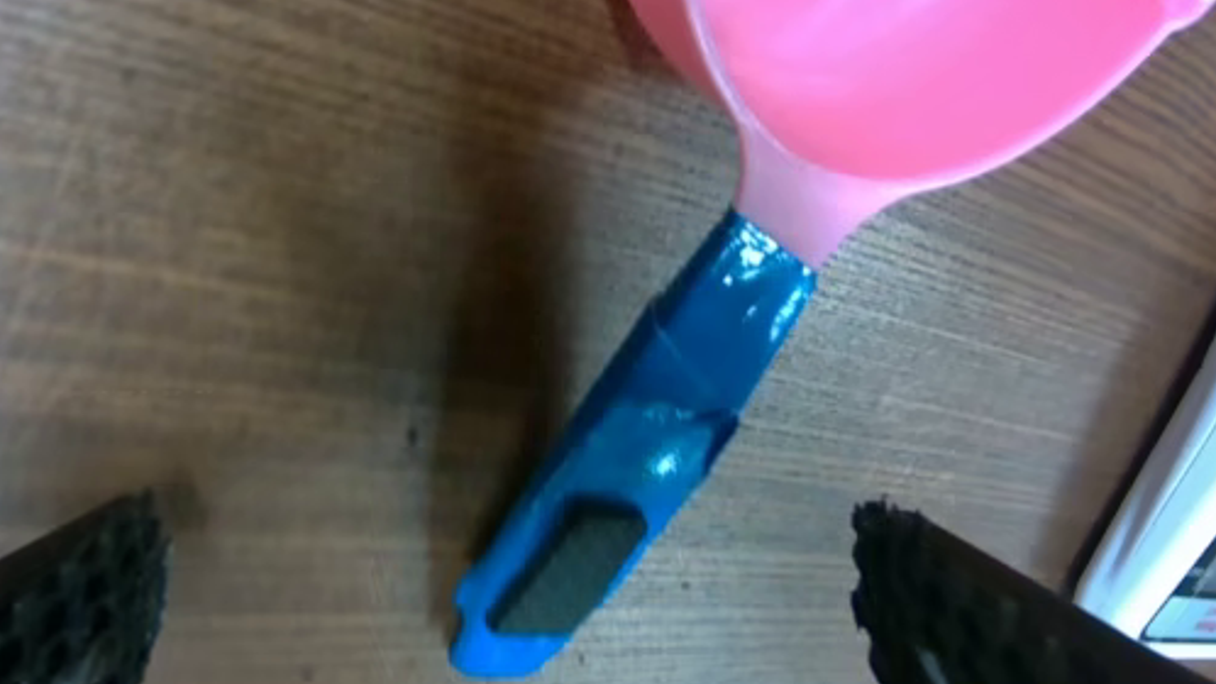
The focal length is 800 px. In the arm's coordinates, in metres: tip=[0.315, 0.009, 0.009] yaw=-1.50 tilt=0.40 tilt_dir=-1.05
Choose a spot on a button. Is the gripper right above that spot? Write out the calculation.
Button: at (1195, 619)
Spot straight below the gripper: (463, 451)
Error right in the picture ~ 0.178 m
Error up in the picture ~ -0.074 m
Picture right, in the arm's axes = (cos(yaw), sin(yaw)) = (cos(-1.50), sin(-1.50)) = (0.071, -0.997)
Picture up, in the arm's axes = (-sin(yaw), cos(yaw)) = (0.997, 0.071)
Move = error right * picture right + error up * picture up = 0.178 * (0.071, -0.997) + (-0.074) * (0.997, 0.071) = (-0.061, -0.183) m
New position = tip + move = (0.315, 0.009) + (-0.061, -0.183) = (0.254, -0.174) m
Length of the move = sqrt((-0.061)**2 + (-0.183)**2) = 0.193 m
Lined up (within 0.02 m)? 0.193 >= 0.02, so no
